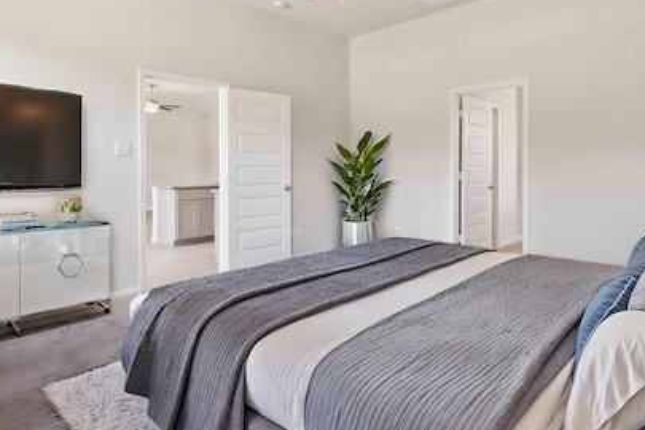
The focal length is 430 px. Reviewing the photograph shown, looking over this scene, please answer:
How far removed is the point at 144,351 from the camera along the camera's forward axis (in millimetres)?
1933

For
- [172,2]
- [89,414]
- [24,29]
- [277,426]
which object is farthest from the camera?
[172,2]

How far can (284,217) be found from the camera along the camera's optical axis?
5.14m

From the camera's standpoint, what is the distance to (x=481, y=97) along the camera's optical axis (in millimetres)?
5339

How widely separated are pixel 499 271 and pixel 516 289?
32 cm

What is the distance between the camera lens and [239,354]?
61.5 inches

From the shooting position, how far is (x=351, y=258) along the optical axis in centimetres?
264

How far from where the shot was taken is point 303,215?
544 cm

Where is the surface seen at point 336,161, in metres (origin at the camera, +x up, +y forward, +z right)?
(0.74, 5.73, 0.21)

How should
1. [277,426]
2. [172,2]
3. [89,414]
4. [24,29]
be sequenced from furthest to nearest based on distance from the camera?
[172,2]
[24,29]
[89,414]
[277,426]

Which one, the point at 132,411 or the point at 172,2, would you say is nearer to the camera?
the point at 132,411

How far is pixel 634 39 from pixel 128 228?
186 inches

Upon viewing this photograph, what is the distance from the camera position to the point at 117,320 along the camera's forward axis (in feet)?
11.5

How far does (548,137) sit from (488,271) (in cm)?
235

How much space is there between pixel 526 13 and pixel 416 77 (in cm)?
141

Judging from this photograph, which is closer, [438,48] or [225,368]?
[225,368]

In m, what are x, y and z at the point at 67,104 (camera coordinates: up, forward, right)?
(0.91, 3.54, -2.06)

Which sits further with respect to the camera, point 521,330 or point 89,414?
point 89,414

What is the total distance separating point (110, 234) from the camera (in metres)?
3.84

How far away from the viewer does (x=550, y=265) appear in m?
2.49

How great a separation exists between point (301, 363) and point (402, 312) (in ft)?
1.67

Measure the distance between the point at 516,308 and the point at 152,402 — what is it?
1.55m

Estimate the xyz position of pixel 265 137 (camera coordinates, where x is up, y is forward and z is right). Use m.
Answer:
(0.89, 4.86, -0.64)
